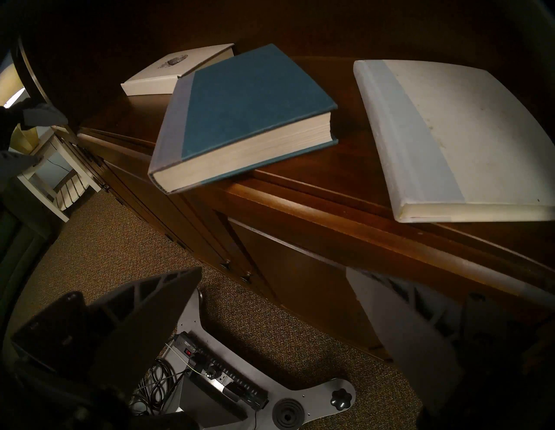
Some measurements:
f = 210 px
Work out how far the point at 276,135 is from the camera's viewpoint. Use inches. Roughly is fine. 6 inches
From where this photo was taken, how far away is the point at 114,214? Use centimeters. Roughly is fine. 137 centimeters
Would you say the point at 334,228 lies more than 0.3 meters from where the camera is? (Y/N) N
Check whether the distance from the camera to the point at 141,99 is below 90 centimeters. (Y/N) Y
